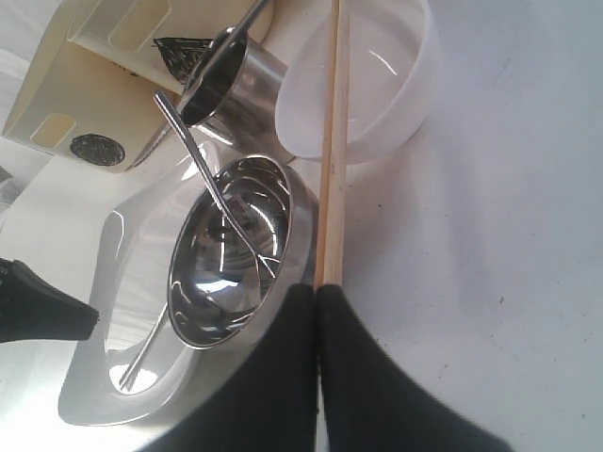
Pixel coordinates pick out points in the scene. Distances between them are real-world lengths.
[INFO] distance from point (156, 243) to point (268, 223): 9.0 in.
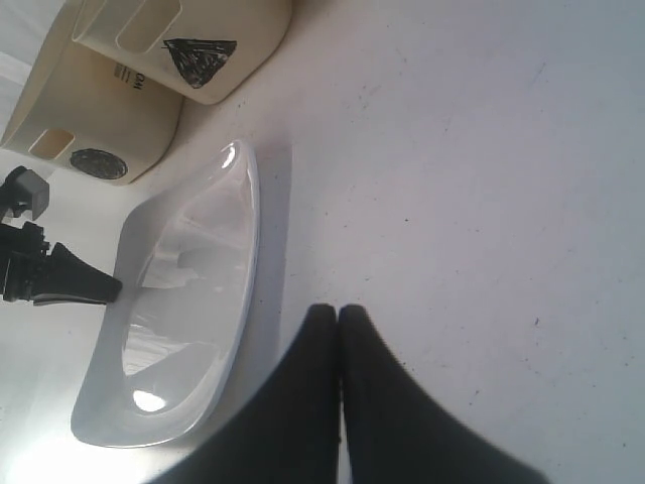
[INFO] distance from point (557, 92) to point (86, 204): 25.6 in.
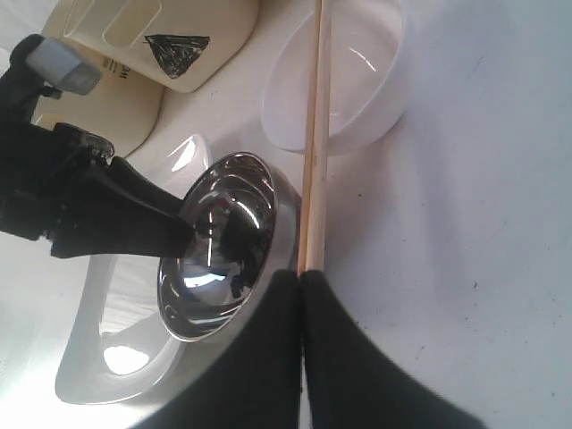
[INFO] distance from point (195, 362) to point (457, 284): 8.7 in.
